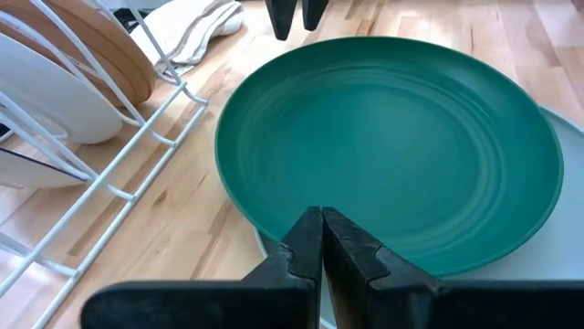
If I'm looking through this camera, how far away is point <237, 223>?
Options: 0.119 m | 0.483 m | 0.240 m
0.240 m
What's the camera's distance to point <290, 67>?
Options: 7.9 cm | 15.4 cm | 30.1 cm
30.1 cm
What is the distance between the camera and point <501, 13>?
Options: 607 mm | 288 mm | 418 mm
418 mm
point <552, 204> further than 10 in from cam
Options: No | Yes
No
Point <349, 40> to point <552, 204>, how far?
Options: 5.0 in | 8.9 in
8.9 in
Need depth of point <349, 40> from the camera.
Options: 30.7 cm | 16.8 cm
30.7 cm
